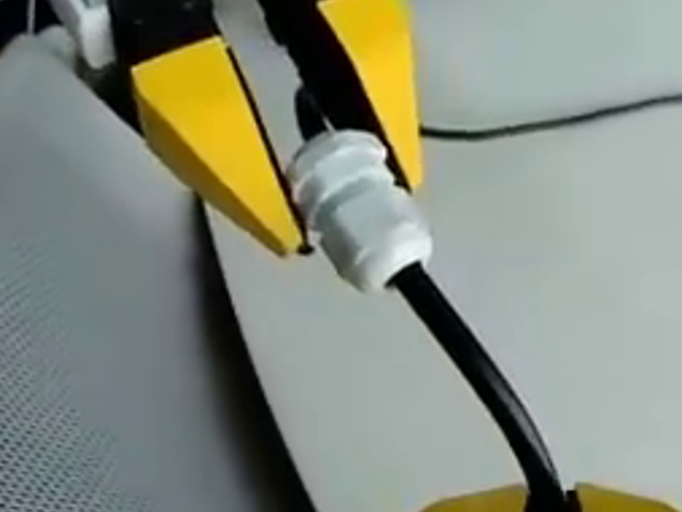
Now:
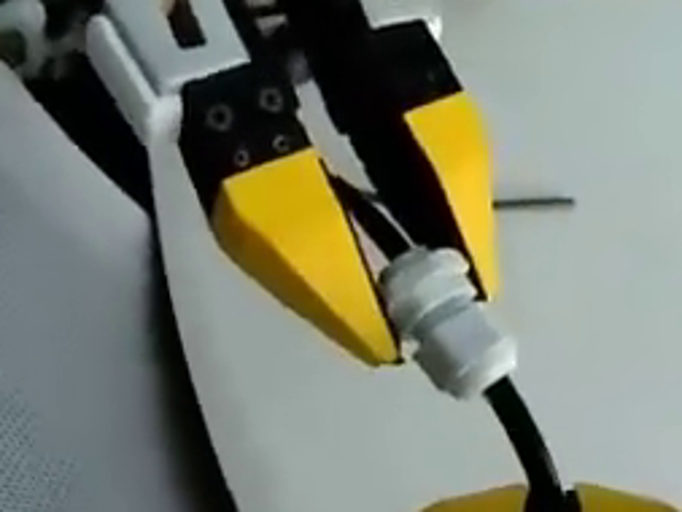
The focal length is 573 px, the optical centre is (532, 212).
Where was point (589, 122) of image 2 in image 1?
[616, 52]
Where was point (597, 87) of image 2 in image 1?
[620, 22]
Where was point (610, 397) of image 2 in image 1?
[664, 302]
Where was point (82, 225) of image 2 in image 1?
[121, 189]
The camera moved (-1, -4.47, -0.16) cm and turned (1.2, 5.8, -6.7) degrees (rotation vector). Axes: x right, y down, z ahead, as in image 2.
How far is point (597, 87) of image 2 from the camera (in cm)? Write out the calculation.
Same point in image 1: (620, 22)
Lens distortion: too large to triangulate
Estimated depth ≈ 53.3 cm
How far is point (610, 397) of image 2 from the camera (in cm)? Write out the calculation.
Same point in image 1: (664, 302)
Lens distortion: too large to triangulate
Estimated depth ≈ 32.0 cm
